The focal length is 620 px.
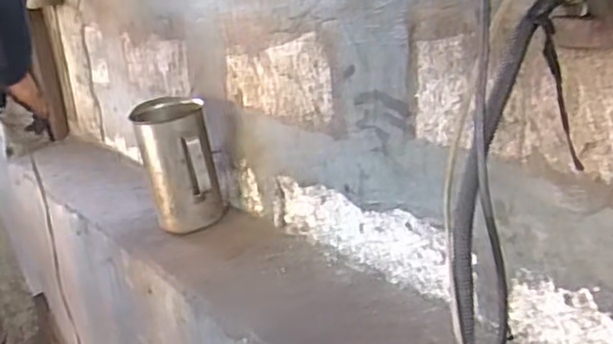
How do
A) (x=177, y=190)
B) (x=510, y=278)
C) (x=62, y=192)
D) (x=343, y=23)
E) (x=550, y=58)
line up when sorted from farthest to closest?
(x=62, y=192) → (x=177, y=190) → (x=343, y=23) → (x=510, y=278) → (x=550, y=58)

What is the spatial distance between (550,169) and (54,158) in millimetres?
1433

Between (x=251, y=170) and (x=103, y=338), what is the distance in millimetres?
623

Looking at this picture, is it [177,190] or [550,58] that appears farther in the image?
[177,190]

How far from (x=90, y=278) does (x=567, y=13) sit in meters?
1.137

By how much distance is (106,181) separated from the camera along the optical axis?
141.2 centimetres

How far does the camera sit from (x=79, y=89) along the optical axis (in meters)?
1.641

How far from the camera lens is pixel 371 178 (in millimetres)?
792

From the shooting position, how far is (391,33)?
700 millimetres

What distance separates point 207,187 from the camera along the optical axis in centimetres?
99.8

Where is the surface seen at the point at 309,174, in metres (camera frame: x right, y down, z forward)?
(0.004, 0.004, 0.902)

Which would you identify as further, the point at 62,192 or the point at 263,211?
the point at 62,192

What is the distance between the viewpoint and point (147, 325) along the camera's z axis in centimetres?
108.5

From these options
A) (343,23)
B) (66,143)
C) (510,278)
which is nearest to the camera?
(510,278)

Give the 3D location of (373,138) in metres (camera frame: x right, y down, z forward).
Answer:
(0.083, -0.041, 0.769)

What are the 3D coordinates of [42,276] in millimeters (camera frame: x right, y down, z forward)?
(-777, 308, 1820)

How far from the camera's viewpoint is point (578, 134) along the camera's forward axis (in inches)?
21.69

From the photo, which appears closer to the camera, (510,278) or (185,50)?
(510,278)

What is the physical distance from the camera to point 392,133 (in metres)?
0.739

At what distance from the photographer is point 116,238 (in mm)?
1122

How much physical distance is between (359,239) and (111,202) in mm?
656

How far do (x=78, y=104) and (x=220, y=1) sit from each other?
2.753ft

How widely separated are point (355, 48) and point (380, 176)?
161 millimetres
